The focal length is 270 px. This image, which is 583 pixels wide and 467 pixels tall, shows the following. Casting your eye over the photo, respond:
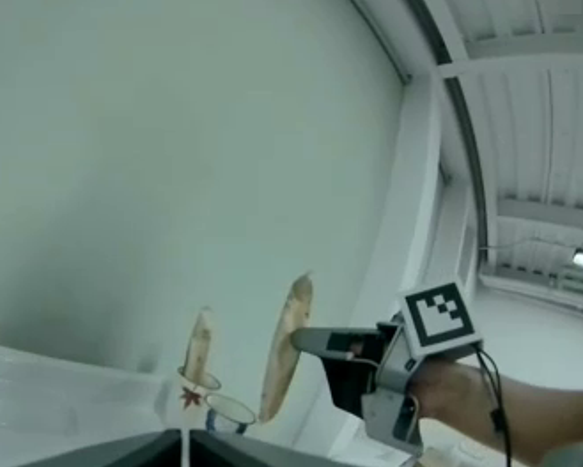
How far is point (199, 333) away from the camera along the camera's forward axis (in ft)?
1.319

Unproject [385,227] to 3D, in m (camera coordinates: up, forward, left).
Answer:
(0.037, 1.361, -0.449)

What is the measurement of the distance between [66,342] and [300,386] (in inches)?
36.04

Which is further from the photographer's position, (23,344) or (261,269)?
(261,269)

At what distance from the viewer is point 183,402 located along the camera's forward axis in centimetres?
32.5

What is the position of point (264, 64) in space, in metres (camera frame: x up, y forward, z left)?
(0.499, 0.773, 0.047)

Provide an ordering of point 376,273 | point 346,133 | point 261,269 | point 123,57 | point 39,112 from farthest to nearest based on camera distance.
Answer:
1. point 376,273
2. point 346,133
3. point 261,269
4. point 123,57
5. point 39,112

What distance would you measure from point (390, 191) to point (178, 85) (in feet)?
3.732

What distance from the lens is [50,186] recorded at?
0.352m

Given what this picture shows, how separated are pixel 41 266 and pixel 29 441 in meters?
0.314

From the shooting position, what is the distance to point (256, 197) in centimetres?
73.9

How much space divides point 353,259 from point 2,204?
1.169 metres

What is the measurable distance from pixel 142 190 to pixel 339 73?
0.949 meters

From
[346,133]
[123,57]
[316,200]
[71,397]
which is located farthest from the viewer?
[346,133]

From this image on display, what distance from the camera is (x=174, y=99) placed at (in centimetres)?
55.3

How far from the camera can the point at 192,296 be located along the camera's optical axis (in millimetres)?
585

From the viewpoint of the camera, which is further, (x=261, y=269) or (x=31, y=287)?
(x=261, y=269)

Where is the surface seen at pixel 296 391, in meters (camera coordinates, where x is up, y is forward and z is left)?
(-0.629, 0.990, -0.057)

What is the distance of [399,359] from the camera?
22.5 cm

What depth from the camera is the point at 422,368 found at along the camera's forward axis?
0.225m

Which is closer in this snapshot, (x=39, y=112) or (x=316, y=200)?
(x=39, y=112)

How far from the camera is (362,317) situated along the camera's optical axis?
121.2 centimetres

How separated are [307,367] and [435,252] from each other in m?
1.636
